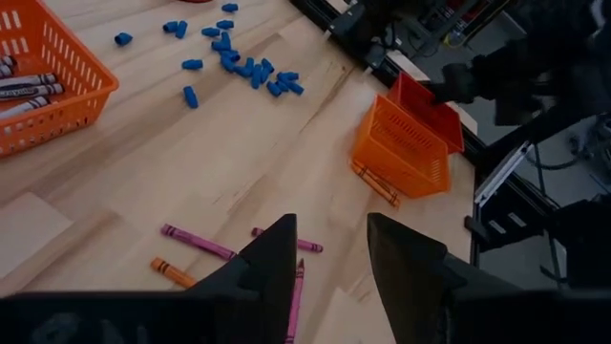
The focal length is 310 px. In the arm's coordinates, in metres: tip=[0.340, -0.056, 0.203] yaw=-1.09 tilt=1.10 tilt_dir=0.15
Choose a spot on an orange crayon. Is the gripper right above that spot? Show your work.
Orange crayon: pixel (177, 276)
Going straight down, the gripper lands at: (184, 330)
Gap right in the image ≈ -0.017 m
Gap up in the image ≈ 0.038 m
Image right, in the arm's axes = (cos(yaw), sin(yaw)) = (cos(-1.09), sin(-1.09)) = (0.462, -0.887)
Image up, in the arm's axes = (-sin(yaw), cos(yaw)) = (0.887, 0.462)
Move = gap right · image right + gap up · image up = -0.017 · (0.462, -0.887) + 0.038 · (0.887, 0.462) = (0.026, 0.033) m
New position = tip + move = (0.340, -0.056) + (0.026, 0.033) = (0.366, -0.023) m
Distance to move = √(0.026² + 0.033²) = 0.042 m
Lined up (within 0.02 m)? 0.042 ≥ 0.02, so no
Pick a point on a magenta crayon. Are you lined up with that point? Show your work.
Magenta crayon: pixel (170, 230)
Going straight down, the gripper lands at: (184, 330)
Gap right in the image ≈ -0.032 m
Gap up in the image ≈ 0.077 m
Image right, in the arm's axes = (cos(yaw), sin(yaw)) = (cos(-1.09), sin(-1.09)) = (0.462, -0.887)
Image up, in the arm's axes = (-sin(yaw), cos(yaw)) = (0.887, 0.462)
Move = gap right · image right + gap up · image up = -0.032 · (0.462, -0.887) + 0.077 · (0.887, 0.462) = (0.054, 0.064) m
New position = tip + move = (0.340, -0.056) + (0.054, 0.064) = (0.394, 0.008) m
Distance to move = √(0.054² + 0.064²) = 0.084 m
Lined up (within 0.02 m)? 0.084 ≥ 0.02, so no
